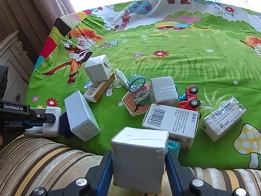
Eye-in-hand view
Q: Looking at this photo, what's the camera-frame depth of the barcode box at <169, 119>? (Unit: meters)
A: Maybe 0.190 meters.
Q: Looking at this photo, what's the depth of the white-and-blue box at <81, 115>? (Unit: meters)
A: Maybe 0.221 meters.
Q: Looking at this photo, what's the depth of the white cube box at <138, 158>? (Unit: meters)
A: Maybe 0.100 meters.
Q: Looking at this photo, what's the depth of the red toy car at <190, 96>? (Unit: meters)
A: Maybe 0.216 meters.
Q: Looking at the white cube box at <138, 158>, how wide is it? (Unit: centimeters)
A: My estimate is 3.8 centimeters.
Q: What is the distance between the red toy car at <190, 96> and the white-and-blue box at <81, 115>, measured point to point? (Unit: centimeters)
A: My estimate is 17.0 centimeters.
